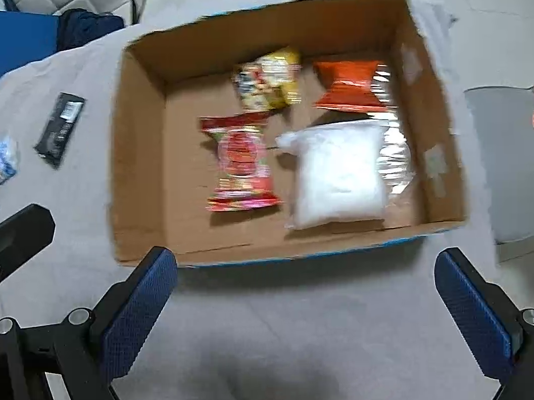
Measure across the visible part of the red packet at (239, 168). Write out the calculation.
Physical span ≈ 11.2 cm
Endpoints: (233, 116), (244, 209)
Span in the image = √((244 − 233)² + (209 − 116)²) = 94 px
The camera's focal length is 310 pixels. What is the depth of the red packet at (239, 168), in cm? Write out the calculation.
Distance = focal length × physical span / span in the image = 310 × 11.2 / 94 = 36.9 cm
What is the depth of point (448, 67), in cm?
40.7
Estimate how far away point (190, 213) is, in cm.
36.7
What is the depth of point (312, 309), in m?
0.333
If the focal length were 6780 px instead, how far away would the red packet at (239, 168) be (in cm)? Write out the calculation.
Distance = focal length × physical span / span in the image = 6780 × 11.2 / 94 = 807.8 cm
